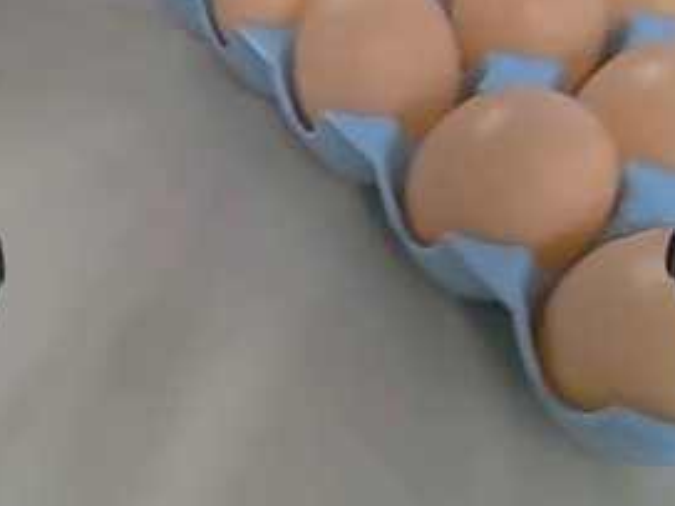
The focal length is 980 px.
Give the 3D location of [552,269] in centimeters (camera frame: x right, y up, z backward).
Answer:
(4.5, -0.3, -20.9)

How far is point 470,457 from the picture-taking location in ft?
0.672

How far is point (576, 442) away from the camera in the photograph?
210 millimetres

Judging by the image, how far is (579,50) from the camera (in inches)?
10.26

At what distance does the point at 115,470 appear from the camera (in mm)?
195

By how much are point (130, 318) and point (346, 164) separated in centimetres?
6.3

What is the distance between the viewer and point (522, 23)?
255 mm

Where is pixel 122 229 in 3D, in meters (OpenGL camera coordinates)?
(-0.056, 0.006, -0.254)

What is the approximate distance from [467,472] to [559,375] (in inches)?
1.08

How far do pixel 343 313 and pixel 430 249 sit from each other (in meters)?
0.032

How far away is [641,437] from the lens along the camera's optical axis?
18.5cm

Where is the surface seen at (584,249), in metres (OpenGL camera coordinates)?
(0.052, 0.001, -0.212)

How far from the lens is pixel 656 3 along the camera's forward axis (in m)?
0.281

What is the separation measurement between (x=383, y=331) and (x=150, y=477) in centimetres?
6.6

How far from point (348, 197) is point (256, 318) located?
5.4 cm

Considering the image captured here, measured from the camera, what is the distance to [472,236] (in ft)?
0.684

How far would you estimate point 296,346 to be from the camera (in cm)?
22.6
